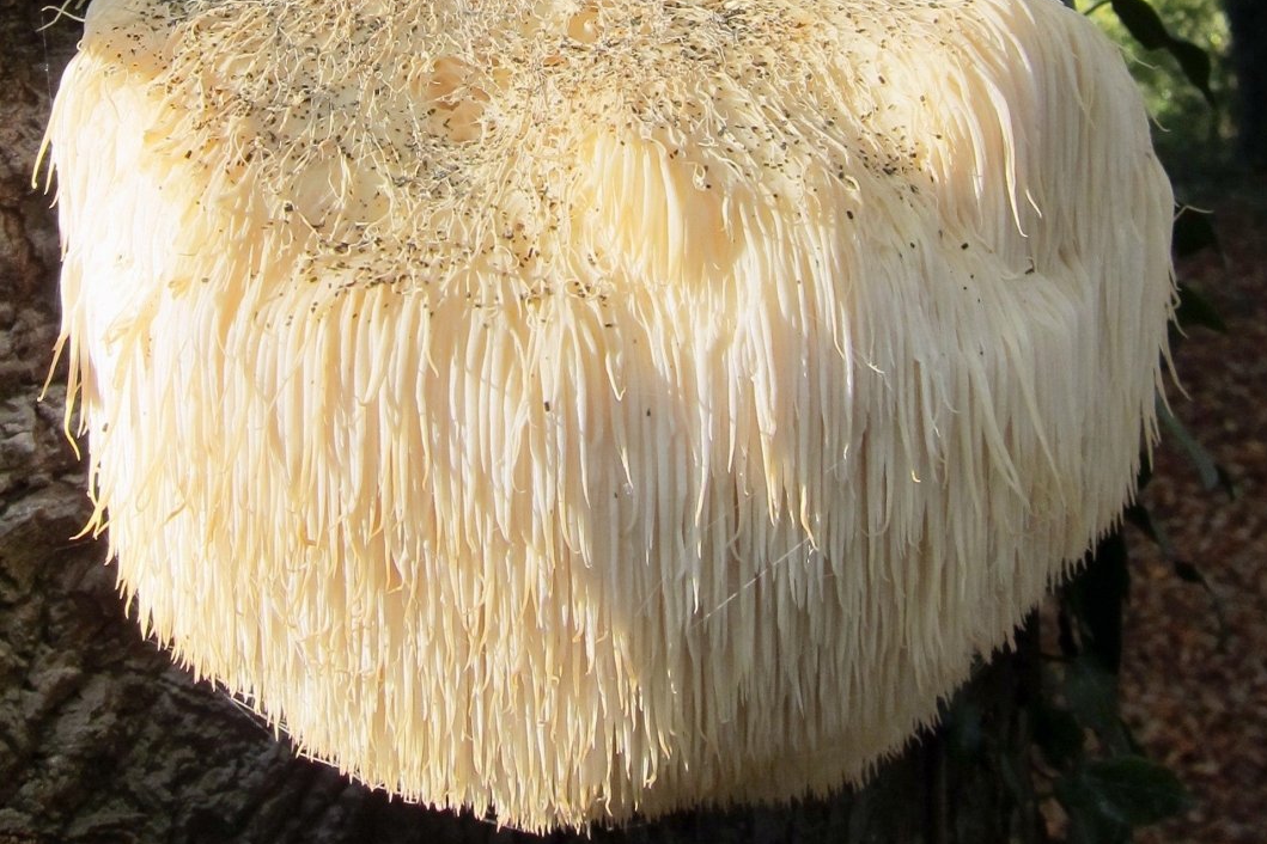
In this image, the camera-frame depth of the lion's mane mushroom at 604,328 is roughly 40.0cm.
